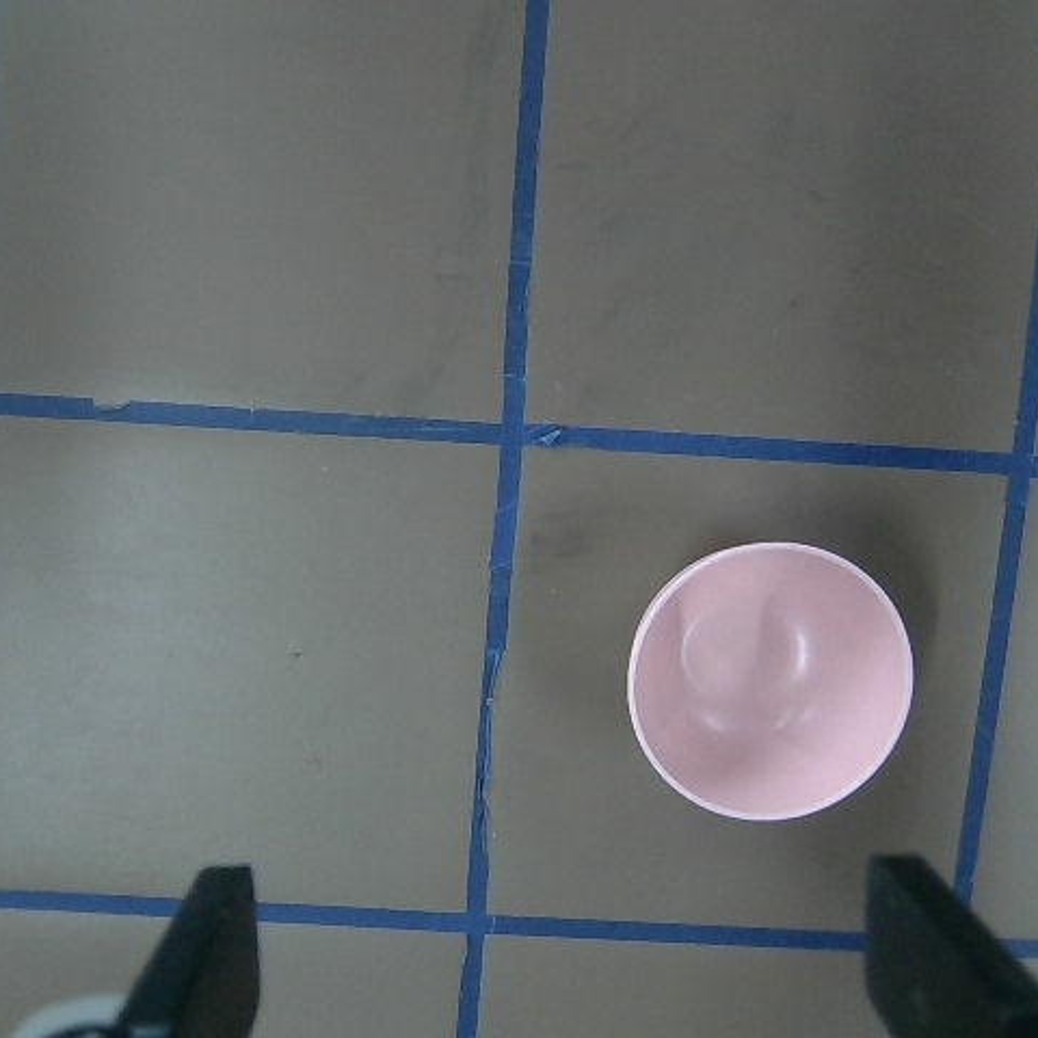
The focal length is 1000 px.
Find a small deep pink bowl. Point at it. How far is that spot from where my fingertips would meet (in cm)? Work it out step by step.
Where the fingertips would meet: pixel (555, 883), depth ≈ 16.0 cm
Small deep pink bowl: pixel (770, 658), depth ≈ 46.9 cm
Forward = object depth - fingertip depth = 46.9 - 16.0 = 30.9 cm
Right of the fingertips ≈ 12.4 cm
Down from the fingertips ≈ 0.6 cm
Distance = sqrt(forward^2 + right^2 + down^2) = sqrt(30.9^2 + 12.4^2 + 0.6^2) = 33.3 cm
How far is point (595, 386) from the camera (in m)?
0.455
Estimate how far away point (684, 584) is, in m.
0.463
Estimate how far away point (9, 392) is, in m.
0.452
